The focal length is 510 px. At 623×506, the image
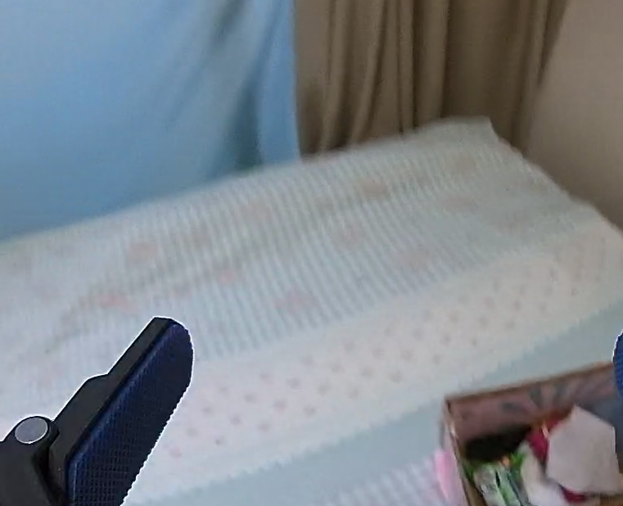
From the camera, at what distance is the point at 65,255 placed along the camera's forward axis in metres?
0.901

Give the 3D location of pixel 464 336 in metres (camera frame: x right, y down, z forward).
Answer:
(0.221, 0.127, 0.716)

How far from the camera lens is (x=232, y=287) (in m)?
0.830

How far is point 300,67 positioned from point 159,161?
0.398 meters

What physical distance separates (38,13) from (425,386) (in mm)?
926

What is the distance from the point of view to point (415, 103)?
1.018 m

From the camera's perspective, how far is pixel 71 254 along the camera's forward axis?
90.2 cm

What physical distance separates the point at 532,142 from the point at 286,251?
2.126 feet

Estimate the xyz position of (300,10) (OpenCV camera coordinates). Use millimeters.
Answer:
(-29, -404, 784)

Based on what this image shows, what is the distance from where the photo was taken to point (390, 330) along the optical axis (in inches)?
29.20

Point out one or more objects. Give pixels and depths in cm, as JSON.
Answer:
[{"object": "box", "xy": [548, 471], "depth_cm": 48.3}, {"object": "green packet", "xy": [507, 487], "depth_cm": 49.1}]

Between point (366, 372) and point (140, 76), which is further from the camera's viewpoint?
point (140, 76)

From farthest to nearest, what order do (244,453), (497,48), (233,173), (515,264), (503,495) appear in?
(233,173) → (497,48) → (515,264) → (244,453) → (503,495)

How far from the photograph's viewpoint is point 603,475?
456mm

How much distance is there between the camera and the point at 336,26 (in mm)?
793

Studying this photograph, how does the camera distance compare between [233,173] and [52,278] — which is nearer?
[52,278]

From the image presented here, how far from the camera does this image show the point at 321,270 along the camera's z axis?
0.838 meters

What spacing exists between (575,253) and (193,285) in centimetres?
65.8
